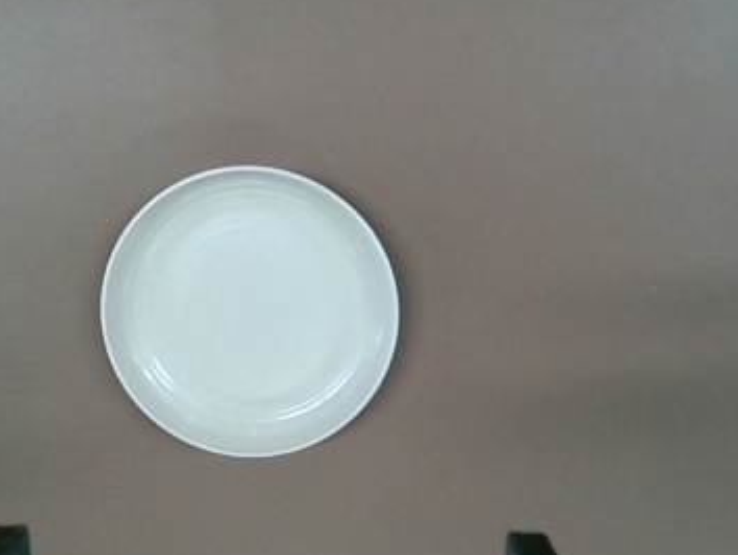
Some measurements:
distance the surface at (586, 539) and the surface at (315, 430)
21.3 cm
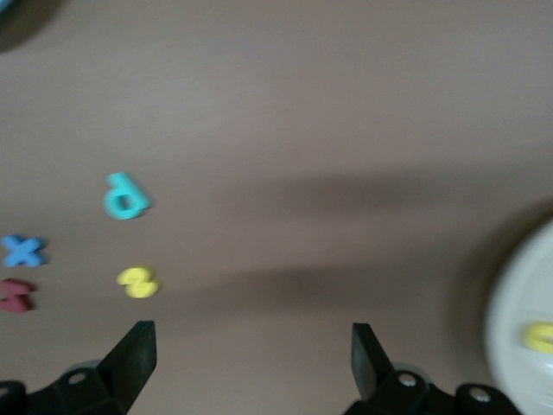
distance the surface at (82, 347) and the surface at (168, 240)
12.0 cm
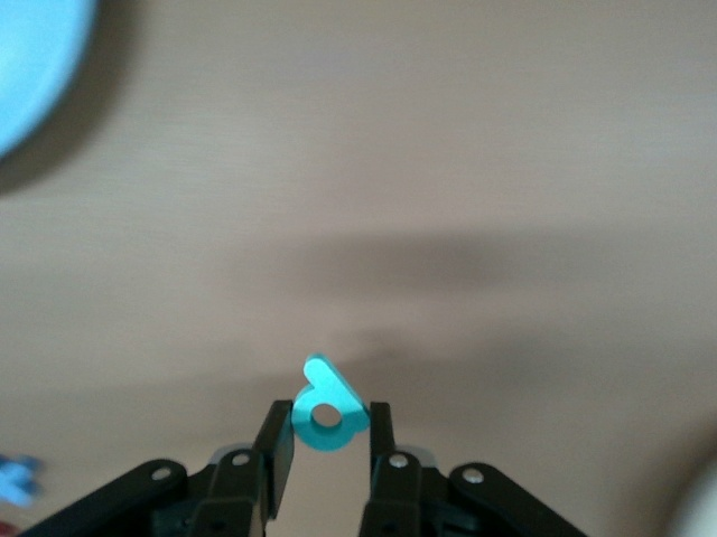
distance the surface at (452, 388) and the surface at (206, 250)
14.5 cm
